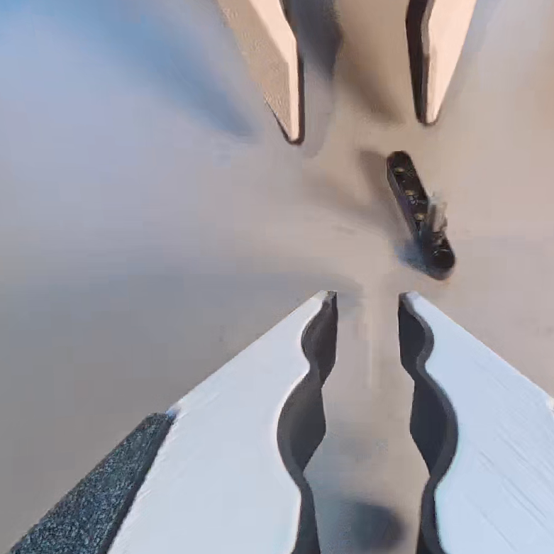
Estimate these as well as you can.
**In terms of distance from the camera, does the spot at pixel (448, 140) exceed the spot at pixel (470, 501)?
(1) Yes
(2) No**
(1) Yes

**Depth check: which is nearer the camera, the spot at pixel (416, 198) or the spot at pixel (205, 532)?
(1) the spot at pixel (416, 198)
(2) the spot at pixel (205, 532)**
(2) the spot at pixel (205, 532)

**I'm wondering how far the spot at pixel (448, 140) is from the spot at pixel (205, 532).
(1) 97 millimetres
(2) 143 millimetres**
(2) 143 millimetres

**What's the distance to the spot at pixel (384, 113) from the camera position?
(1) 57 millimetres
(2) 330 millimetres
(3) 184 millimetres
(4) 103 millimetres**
(3) 184 millimetres

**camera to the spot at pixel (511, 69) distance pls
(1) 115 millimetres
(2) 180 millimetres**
(2) 180 millimetres

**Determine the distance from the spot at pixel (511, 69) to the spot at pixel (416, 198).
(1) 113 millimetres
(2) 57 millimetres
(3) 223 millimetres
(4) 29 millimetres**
(2) 57 millimetres

